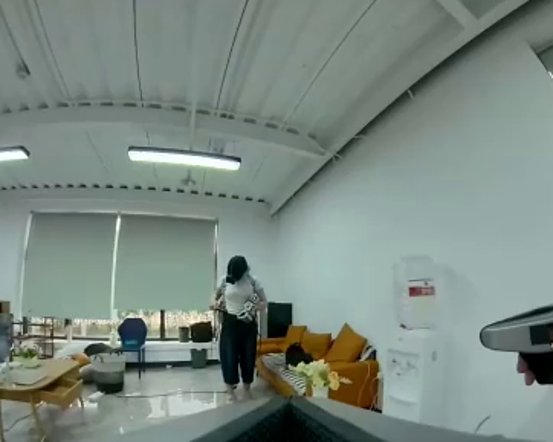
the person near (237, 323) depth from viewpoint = 77.6 in
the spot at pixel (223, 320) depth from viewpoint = 80.0 in
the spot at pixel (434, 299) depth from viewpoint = 45.8 in
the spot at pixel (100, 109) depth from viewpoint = 76.4 in
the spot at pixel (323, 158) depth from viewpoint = 106.5 in
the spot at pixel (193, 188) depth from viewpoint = 150.1 in
